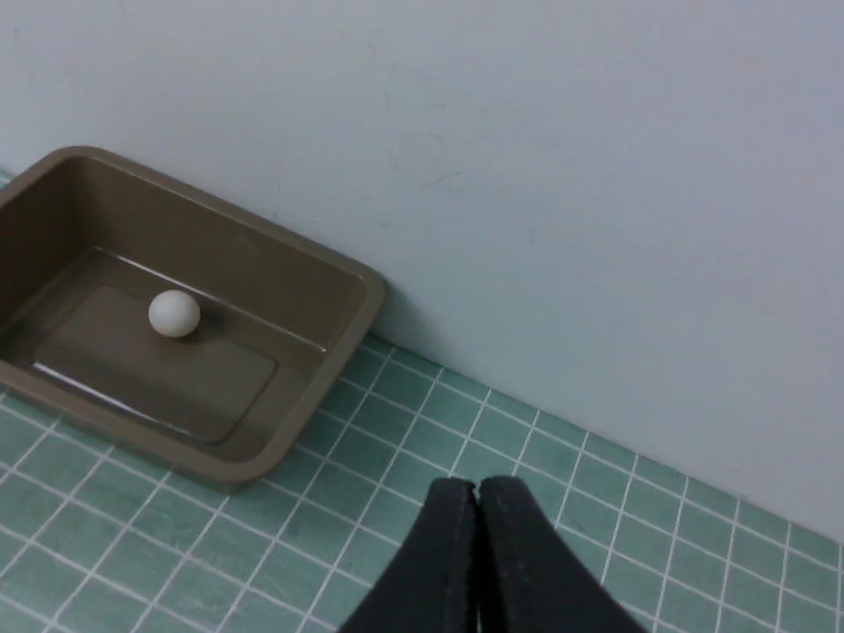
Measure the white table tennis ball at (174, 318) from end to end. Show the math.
True size ~ 3.9 cm
Edge pixels: (174, 290), (174, 337)
Size in pixels = 337 - 290 = 47 px
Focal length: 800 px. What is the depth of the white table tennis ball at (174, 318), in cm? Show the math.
Depth = focal length * true size / size in pixels = 800 * 3.9 / 47 = 66.4 cm
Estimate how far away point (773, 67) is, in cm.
44.9
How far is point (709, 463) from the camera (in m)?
0.711
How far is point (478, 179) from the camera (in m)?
0.582
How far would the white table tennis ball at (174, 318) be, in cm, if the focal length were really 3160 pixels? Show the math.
Depth = focal length * true size / size in pixels = 3160 * 3.9 / 47 = 262.2 cm
